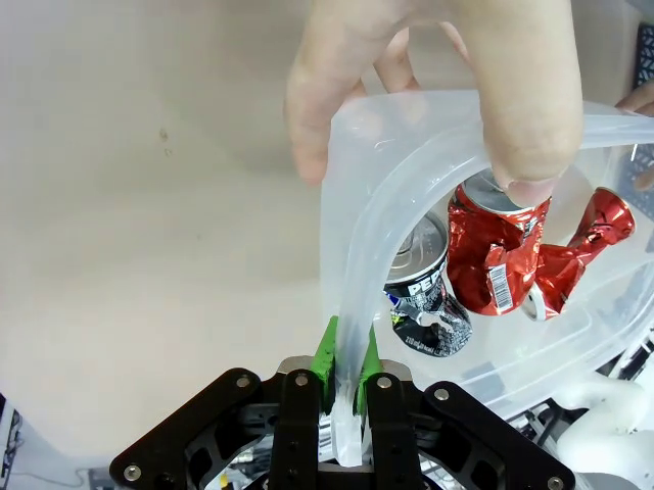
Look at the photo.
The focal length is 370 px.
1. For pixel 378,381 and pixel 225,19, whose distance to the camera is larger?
pixel 225,19
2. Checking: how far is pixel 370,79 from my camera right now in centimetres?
27.3 cm
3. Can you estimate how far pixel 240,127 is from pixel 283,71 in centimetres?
5.3 cm
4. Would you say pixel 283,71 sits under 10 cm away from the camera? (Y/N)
N
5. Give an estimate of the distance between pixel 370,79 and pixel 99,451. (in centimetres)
59.6 cm
